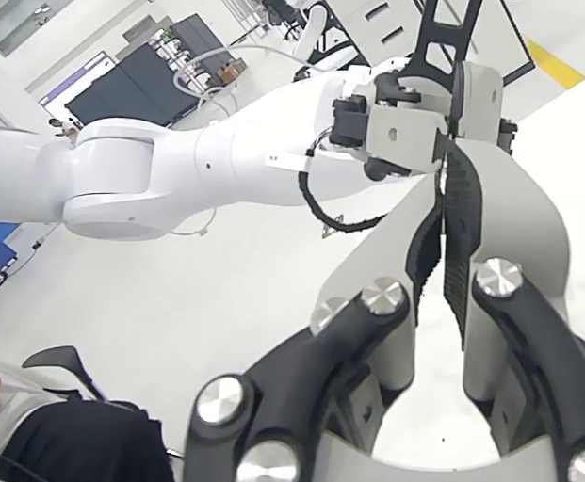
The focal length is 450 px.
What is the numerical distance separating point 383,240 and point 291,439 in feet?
0.170

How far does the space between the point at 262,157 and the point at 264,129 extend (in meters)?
0.028

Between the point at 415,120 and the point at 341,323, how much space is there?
0.631ft

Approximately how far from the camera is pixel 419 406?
393 millimetres

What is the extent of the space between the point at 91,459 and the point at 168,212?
33.52 inches

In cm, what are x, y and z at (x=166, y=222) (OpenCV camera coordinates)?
(-12.3, -2.2, 49.6)

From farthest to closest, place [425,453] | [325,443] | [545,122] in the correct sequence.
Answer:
[545,122]
[425,453]
[325,443]

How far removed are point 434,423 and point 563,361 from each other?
1.093ft

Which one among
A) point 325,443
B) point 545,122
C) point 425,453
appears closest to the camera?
point 325,443

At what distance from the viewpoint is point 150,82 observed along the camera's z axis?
607.1 centimetres

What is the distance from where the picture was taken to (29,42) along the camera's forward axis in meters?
6.793

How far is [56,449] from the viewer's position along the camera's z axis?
1.125 metres

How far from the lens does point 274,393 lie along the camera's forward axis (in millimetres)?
83

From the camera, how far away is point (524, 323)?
0.080m

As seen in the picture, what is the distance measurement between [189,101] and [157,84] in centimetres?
43.9

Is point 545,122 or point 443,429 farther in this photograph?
point 545,122

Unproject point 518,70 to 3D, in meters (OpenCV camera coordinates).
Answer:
(1.151, -0.880, 2.021)

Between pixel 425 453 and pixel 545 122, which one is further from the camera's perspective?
pixel 545 122

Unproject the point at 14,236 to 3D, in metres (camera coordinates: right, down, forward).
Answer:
(-3.730, -0.098, 7.067)

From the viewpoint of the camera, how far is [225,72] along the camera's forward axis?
637.2 cm

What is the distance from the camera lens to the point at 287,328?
81.29 inches

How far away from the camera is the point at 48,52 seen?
6904mm
